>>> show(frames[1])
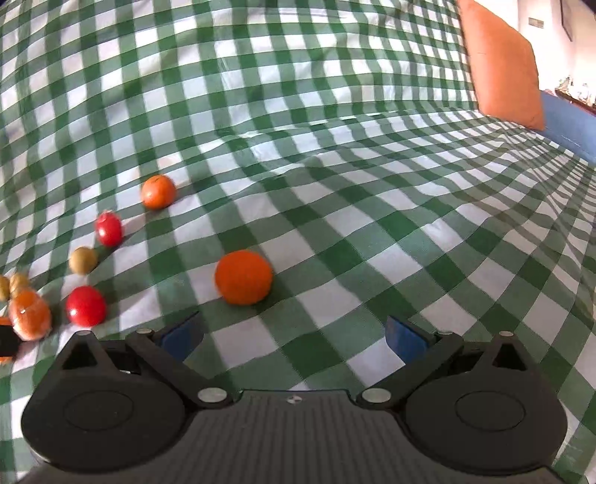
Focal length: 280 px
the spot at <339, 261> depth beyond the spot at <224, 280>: 1.2 inches.
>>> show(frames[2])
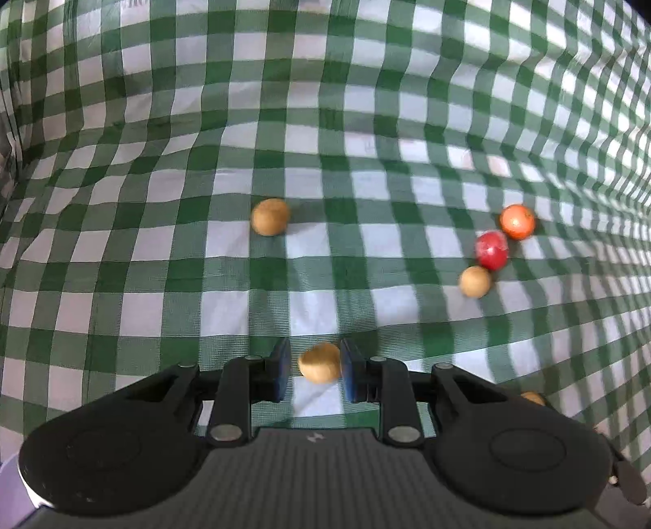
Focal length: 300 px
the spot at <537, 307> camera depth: 8.7 inches.
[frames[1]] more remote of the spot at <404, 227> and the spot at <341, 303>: The spot at <404, 227>.
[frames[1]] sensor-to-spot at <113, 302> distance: 6.5 inches.
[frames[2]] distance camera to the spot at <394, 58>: 9.7 inches.
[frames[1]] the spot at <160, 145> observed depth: 13.1 inches.
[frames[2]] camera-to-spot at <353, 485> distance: 1.8 inches.
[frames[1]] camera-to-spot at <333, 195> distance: 10.0 inches.
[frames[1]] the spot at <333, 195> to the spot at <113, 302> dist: 8.1 inches.
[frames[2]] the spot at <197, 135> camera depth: 9.9 inches.
